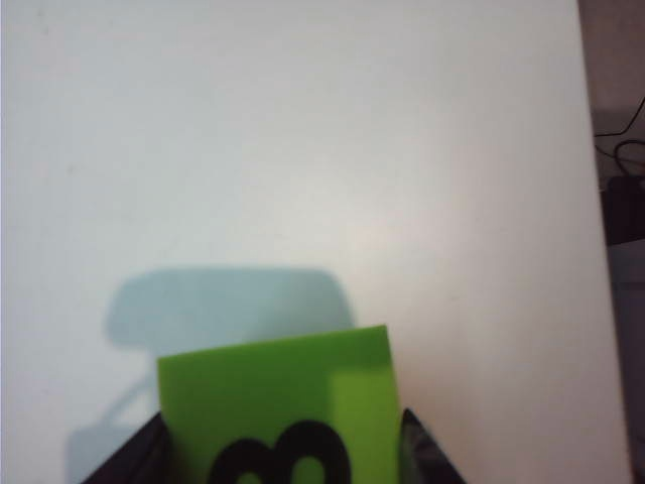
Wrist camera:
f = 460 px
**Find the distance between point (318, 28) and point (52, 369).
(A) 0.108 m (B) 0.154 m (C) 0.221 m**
(B)

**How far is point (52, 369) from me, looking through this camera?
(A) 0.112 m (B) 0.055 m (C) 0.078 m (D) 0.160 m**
(D)

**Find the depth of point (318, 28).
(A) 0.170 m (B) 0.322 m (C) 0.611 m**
(A)

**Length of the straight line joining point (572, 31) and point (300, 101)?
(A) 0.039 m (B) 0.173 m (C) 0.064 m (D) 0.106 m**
(D)

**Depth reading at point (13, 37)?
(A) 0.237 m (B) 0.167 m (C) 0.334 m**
(B)

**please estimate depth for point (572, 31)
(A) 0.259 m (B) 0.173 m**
(B)

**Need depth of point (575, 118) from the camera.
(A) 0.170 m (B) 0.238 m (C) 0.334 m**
(A)

